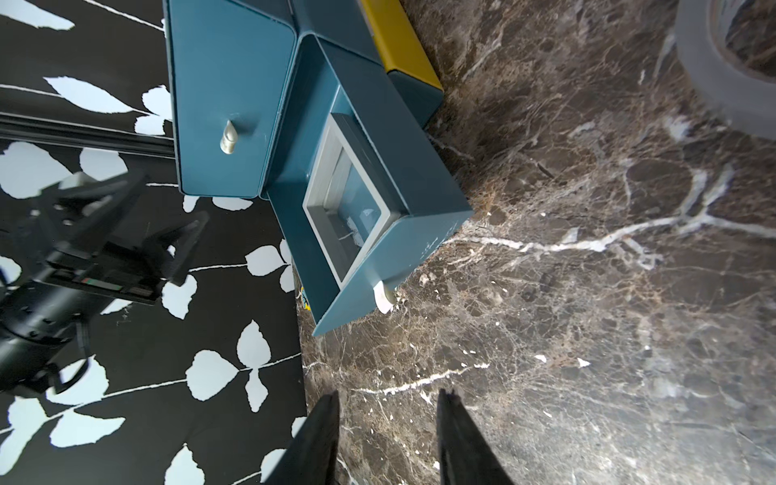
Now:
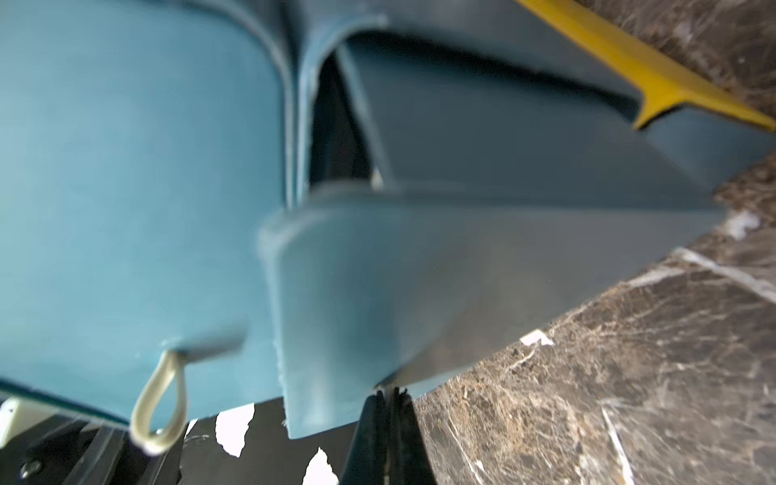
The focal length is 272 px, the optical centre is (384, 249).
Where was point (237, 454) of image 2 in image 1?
[181, 316]
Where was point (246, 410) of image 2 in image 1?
[190, 285]
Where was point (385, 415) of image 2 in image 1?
on the gripper
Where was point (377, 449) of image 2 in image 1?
on the gripper
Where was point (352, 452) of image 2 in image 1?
on the gripper
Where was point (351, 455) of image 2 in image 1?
on the gripper
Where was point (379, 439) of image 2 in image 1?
on the gripper
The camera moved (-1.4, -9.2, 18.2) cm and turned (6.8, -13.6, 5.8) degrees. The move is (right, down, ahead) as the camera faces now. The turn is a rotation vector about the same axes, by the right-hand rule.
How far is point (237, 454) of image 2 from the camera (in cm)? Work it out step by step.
In image 1: (181, 316)
Lens distortion: small, but non-square pixels can throw off triangulation
Depth by eye ≈ 49.2 cm
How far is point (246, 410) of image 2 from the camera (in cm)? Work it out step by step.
In image 1: (190, 285)
Lens distortion: small, but non-square pixels can throw off triangulation
Depth by eye ≈ 51.8 cm
